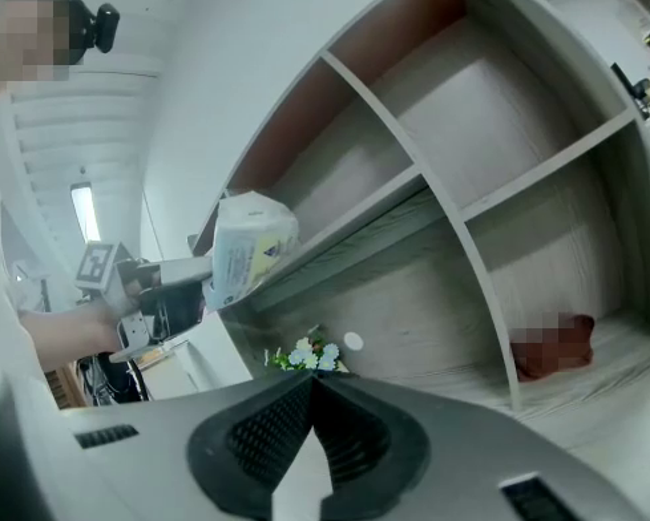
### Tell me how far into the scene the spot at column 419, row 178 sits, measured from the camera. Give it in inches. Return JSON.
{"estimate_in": 8.6}

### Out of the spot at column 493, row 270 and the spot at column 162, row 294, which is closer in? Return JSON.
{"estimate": "spot at column 162, row 294"}

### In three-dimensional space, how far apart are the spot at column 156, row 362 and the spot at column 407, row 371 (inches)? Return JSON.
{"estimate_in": 59.0}

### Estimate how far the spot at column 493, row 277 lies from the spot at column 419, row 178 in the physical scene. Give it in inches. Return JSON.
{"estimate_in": 8.5}

